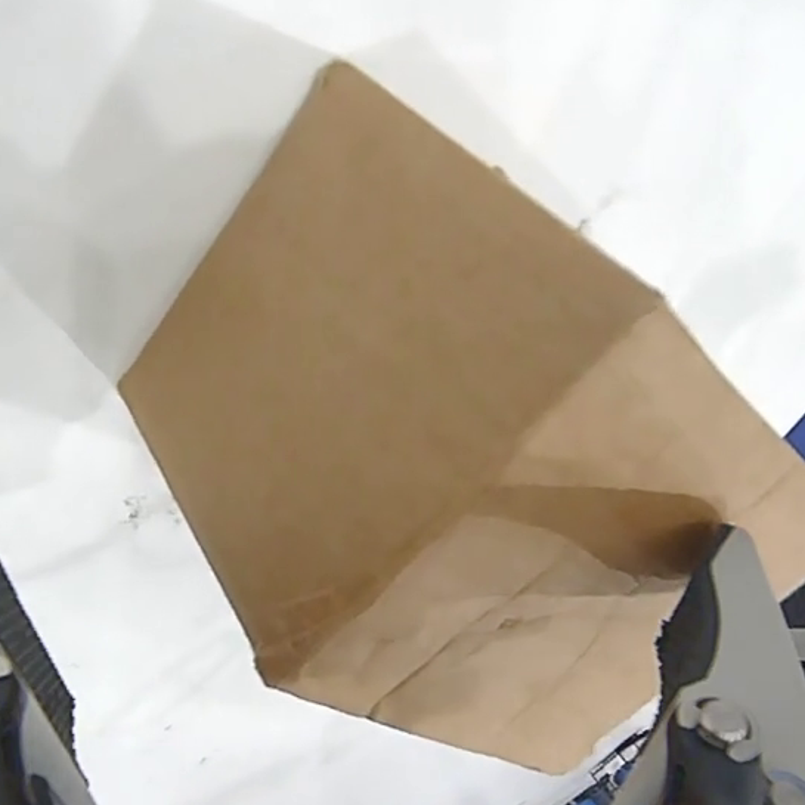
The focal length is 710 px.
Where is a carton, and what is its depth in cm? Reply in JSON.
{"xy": [426, 403], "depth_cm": 10.5}
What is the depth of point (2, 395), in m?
0.142
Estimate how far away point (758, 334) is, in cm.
30.9
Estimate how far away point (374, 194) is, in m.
0.118
